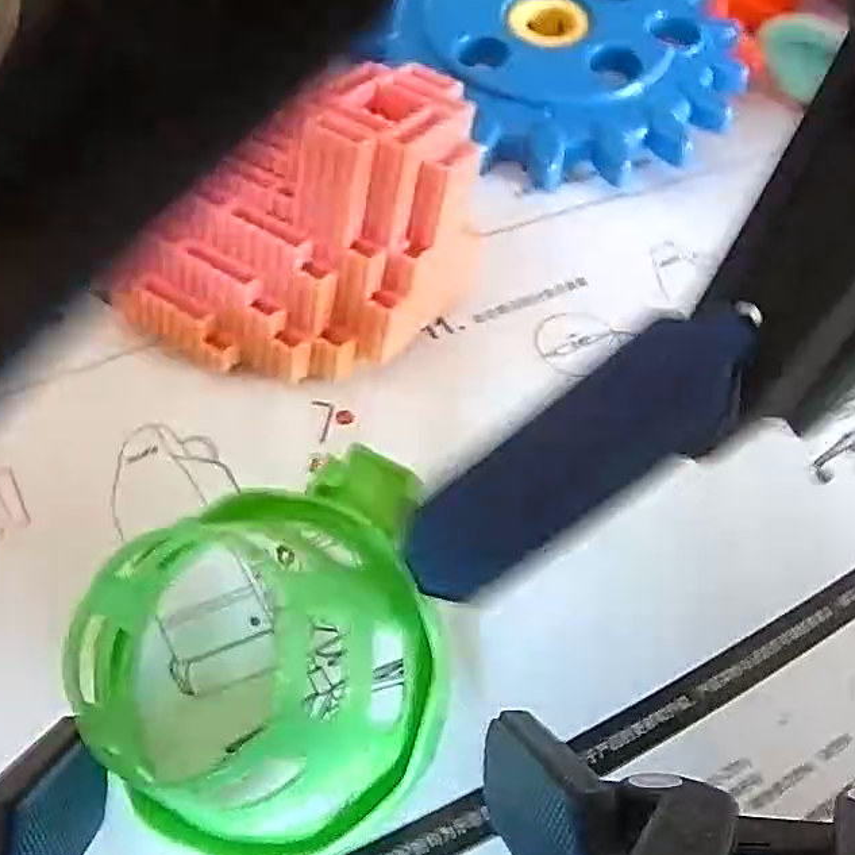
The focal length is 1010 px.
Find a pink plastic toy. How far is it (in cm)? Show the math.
Location: (327, 245)
Opposite edges: (197, 361), (473, 110)
Apparent size = √((473 − 197)² + (361 − 110)²) = 373 px
True size ≈ 8.1 cm
Distance from the camera = focal length × true size / apparent size = 1010 × 8.1 / 373 = 21.9 cm
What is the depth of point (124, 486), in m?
0.209
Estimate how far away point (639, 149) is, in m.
0.281
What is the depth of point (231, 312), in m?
0.215
